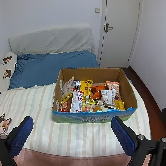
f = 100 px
Input: How far off is pixel [82, 143] from whoever took this picture? (in millimeters)
Output: 356 millimetres
Input: How far back from the lens is the striped blanket near [40, 104]? (in millimeters)
Output: 460 millimetres
Input: Taking depth into account, what's the distance between the cardboard box near [94, 92] and the yellow packet near [85, 87]? (in millimeters)
Output: 57 millimetres
Input: What is the range offset of the blue quilt near [52, 67] behind the cardboard box near [94, 92]? (in millimeters)
Output: 823 millimetres
Input: Between pixel [64, 70] and the blue quilt near [52, 67], how far is it? (in millimeters)
Output: 900 millimetres
Input: Out of pixel [148, 53] and pixel [16, 112], which one is the farther away?
Output: pixel [148, 53]
